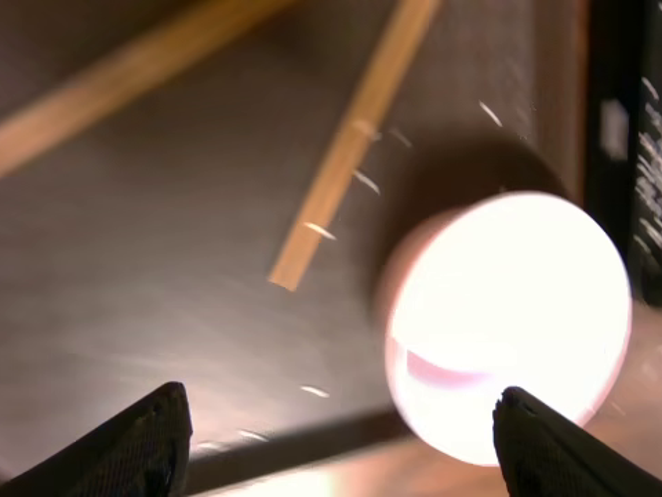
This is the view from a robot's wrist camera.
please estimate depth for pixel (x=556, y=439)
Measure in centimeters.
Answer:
6.9 cm
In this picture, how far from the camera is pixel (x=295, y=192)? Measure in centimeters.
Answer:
20.0 cm
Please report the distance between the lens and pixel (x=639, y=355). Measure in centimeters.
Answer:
28.0 cm
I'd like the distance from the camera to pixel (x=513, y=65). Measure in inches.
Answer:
8.6 in
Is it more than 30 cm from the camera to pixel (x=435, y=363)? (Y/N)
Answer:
N
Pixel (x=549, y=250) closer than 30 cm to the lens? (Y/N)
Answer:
Y
